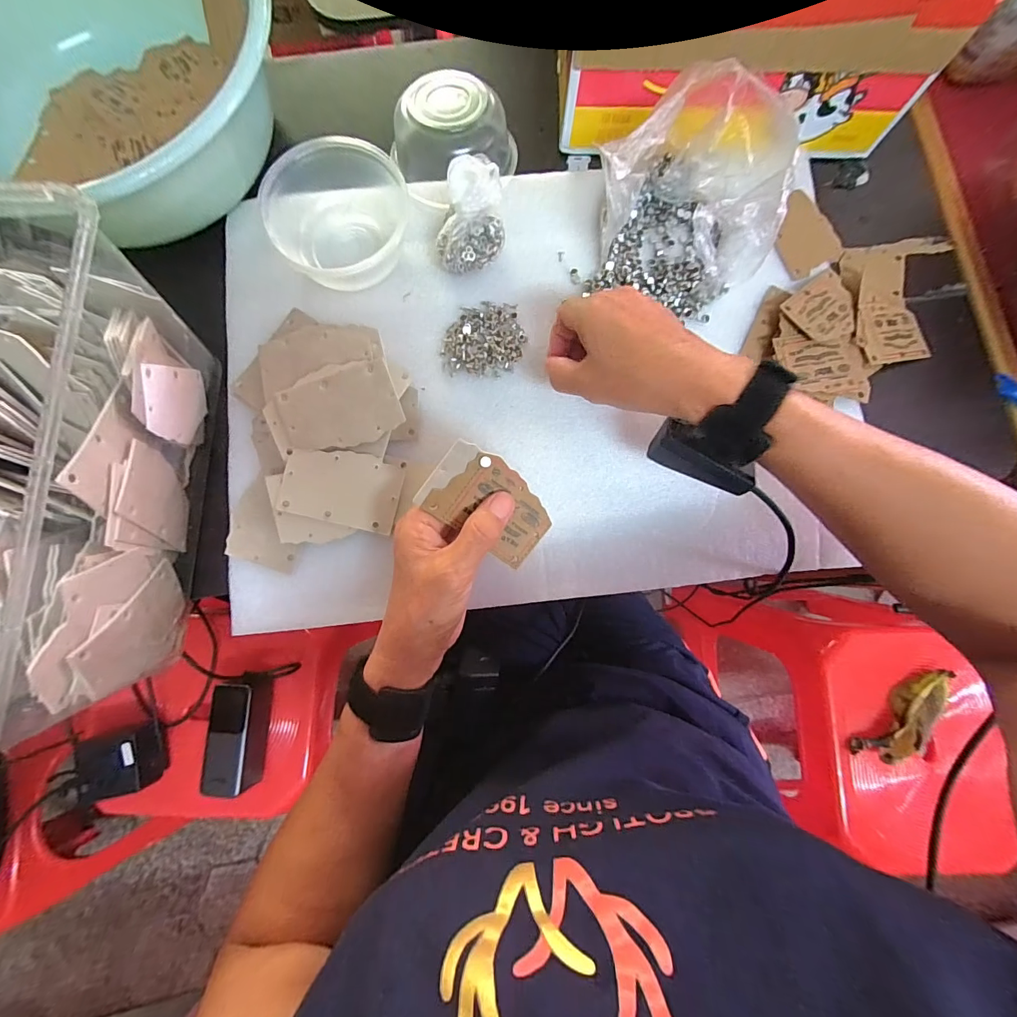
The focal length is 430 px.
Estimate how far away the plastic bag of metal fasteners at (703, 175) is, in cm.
32.4
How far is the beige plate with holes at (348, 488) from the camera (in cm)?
32.5
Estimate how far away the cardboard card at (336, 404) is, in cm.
32.3
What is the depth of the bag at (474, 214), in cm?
34.5
